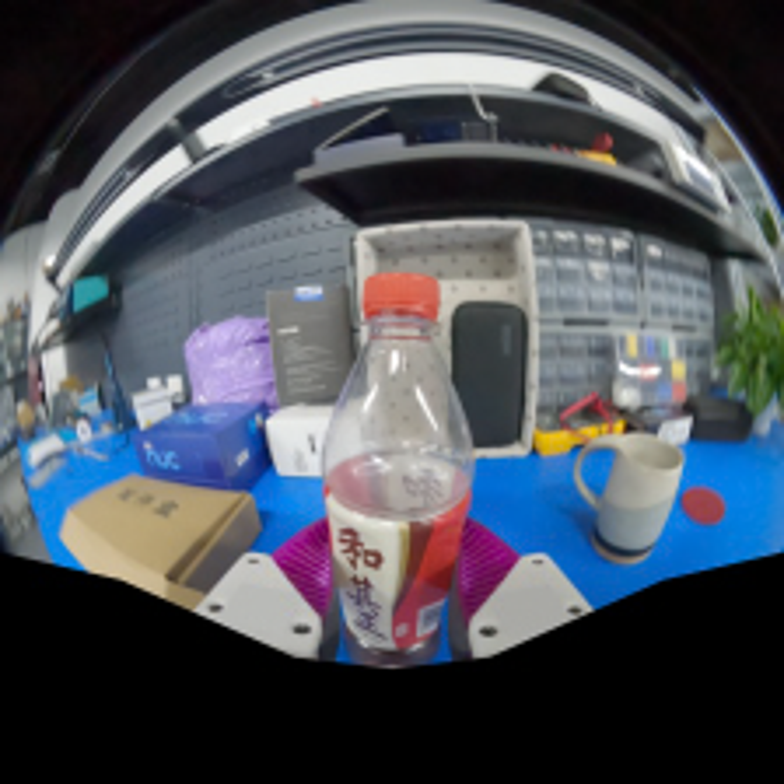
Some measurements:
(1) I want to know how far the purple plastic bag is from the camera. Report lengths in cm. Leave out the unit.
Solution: 49.6
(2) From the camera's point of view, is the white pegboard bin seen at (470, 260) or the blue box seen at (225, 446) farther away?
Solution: white pegboard bin
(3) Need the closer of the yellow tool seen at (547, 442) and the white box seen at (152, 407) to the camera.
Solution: yellow tool
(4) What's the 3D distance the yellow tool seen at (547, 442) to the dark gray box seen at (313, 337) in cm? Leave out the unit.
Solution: 40.0
